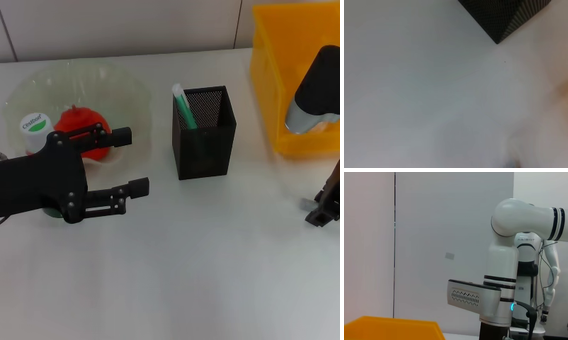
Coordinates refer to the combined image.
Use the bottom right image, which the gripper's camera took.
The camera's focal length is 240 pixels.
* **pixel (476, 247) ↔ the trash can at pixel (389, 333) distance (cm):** 40.0
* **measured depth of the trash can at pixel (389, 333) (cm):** 54.9
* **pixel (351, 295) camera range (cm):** 63.6
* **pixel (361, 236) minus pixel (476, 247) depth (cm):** -14.1
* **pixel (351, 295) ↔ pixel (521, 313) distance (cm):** 223.2
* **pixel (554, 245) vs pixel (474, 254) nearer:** pixel (474, 254)
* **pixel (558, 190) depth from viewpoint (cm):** 268.1
